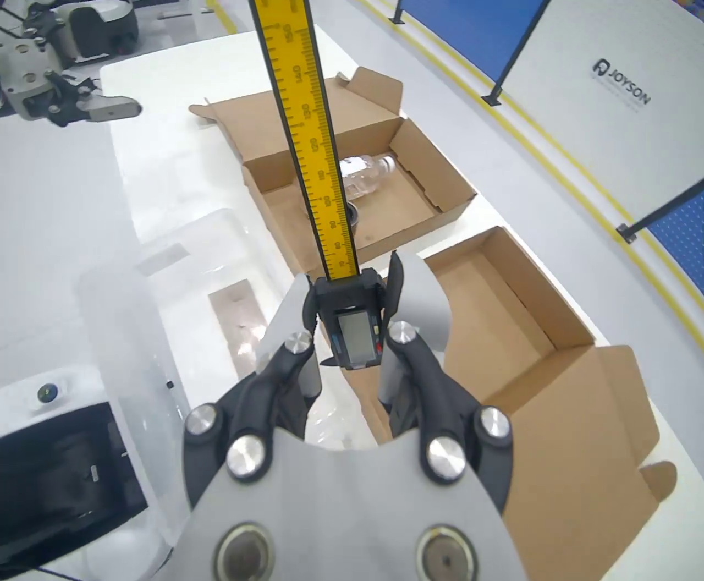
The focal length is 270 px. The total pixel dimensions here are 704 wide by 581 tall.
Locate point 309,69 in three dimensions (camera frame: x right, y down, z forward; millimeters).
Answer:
(-13, -67, 81)

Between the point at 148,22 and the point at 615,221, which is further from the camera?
the point at 148,22

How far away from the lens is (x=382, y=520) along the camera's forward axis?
48 millimetres

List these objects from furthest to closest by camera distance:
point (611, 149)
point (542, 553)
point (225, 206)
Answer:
1. point (611, 149)
2. point (225, 206)
3. point (542, 553)

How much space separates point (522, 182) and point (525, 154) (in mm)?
329

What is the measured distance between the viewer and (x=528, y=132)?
1985 millimetres

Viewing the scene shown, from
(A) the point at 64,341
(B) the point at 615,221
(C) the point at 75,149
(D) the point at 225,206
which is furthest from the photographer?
(B) the point at 615,221

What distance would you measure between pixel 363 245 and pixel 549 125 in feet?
7.76

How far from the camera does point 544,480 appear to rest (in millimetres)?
285

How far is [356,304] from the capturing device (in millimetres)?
125

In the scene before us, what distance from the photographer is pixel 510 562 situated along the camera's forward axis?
4.2 centimetres

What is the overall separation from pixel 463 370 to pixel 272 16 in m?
0.41

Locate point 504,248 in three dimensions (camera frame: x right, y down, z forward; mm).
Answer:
(247, -51, 418)

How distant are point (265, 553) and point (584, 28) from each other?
2603 mm

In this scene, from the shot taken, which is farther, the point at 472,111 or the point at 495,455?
the point at 472,111

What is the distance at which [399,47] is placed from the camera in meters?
2.43

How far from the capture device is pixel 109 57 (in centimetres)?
171.8

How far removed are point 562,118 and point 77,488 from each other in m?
3.06

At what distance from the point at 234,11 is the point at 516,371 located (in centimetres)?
372.6

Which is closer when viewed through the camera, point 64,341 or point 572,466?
point 572,466

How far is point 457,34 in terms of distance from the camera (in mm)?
2206

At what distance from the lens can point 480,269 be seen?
1.461ft

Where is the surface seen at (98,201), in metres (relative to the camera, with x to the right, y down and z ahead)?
(-1.299, -0.410, 1.274)
